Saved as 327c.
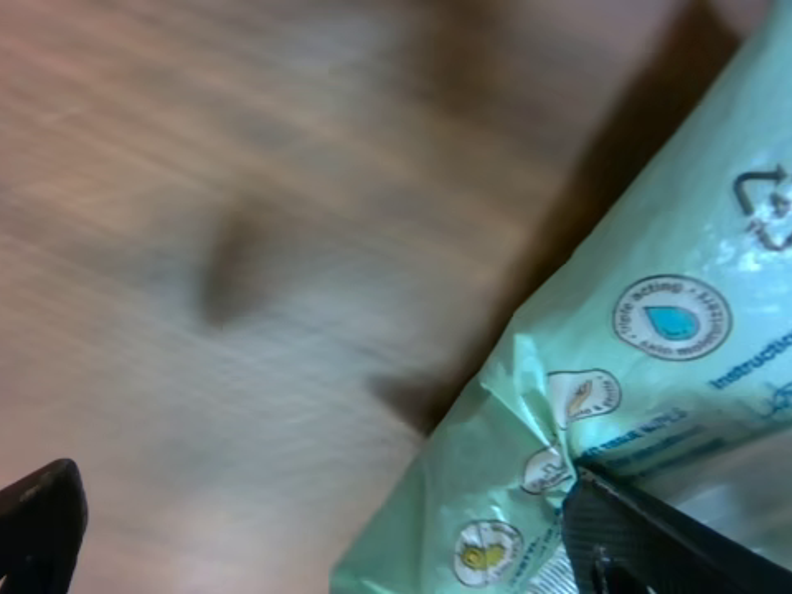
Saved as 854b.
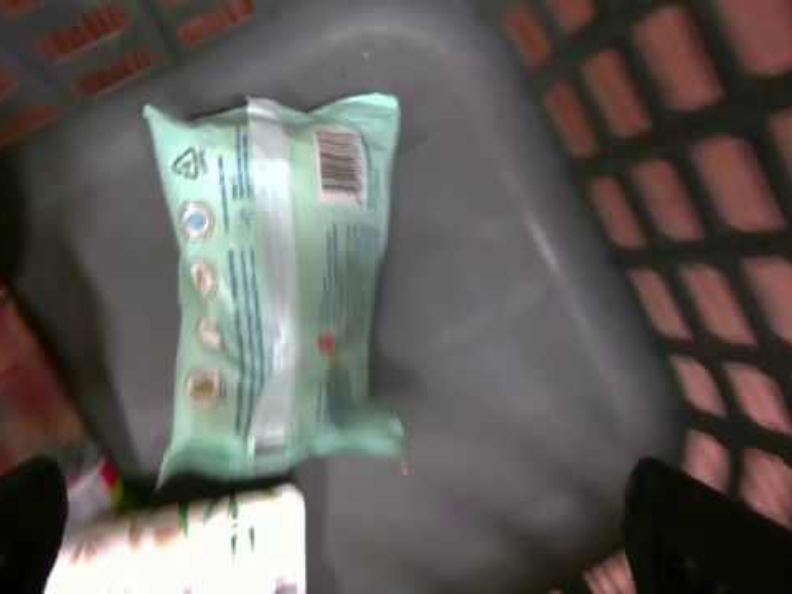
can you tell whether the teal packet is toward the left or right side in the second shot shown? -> left
